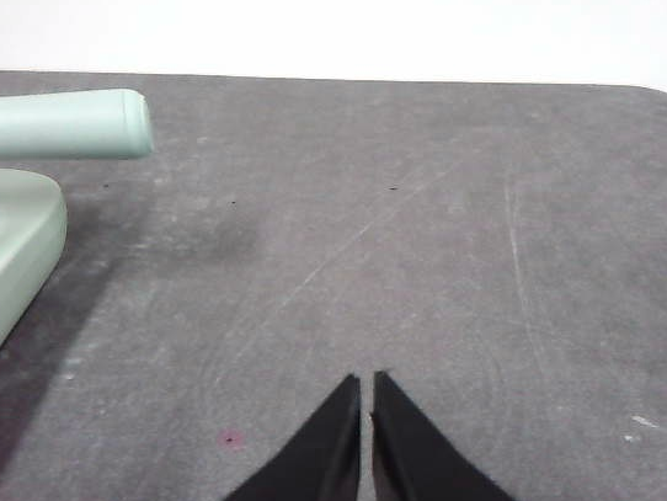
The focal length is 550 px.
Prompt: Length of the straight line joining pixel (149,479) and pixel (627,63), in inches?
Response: 27.8 inches

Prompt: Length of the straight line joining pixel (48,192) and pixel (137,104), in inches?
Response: 3.9 inches

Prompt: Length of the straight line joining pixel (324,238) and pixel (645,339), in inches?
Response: 8.2 inches

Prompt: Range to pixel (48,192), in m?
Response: 0.320 metres

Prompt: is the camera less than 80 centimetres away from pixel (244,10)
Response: yes

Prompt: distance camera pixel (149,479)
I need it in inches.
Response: 9.1 inches

